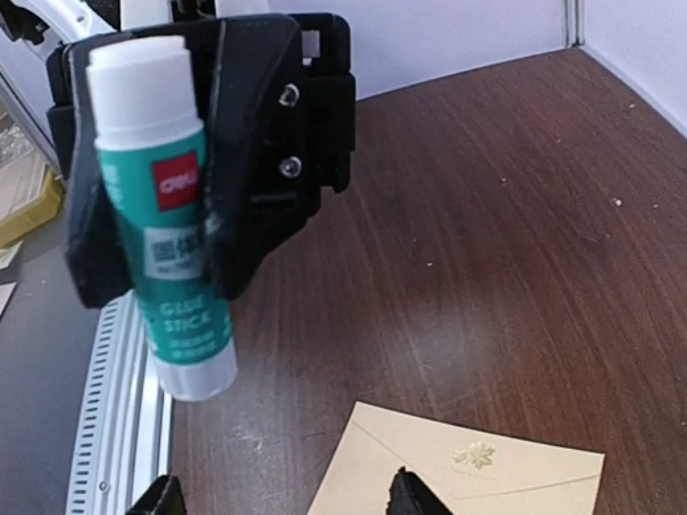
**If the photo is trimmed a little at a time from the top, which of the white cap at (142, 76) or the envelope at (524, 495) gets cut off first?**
the white cap

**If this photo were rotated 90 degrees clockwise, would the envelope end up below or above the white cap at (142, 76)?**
below

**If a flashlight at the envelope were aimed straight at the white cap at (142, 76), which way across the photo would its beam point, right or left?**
left

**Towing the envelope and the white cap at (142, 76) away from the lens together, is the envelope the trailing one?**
no

